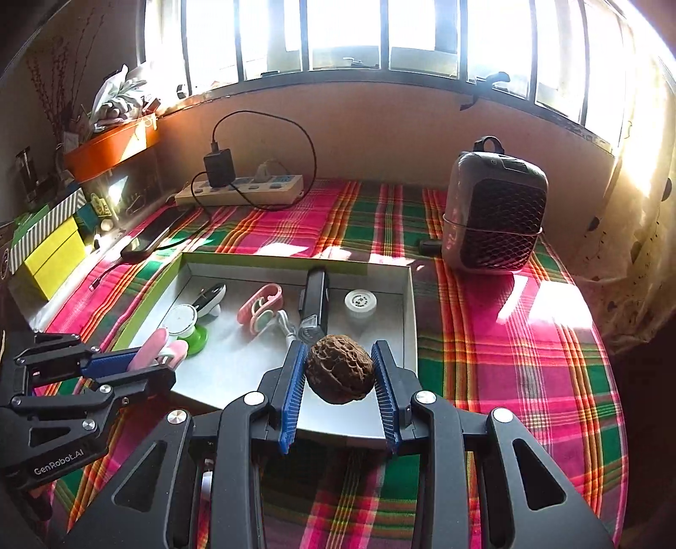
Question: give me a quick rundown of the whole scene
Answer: A black gripper with blue pads is holding a brown wrinkled ball, like a walnut, over a shallow open box of small items, with a second gripper at the left. The box sits on a table with a bright plaid cloth, along with a power strip, a dark phone and a grey box-shaped device with a mesh front. Sunlight comes in through a barred window behind.

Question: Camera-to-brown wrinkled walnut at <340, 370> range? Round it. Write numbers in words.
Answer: Ten centimetres.

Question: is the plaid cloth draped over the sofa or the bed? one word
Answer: Table

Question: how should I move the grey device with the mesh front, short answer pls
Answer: Lift it by the top handle, keeping it upright.

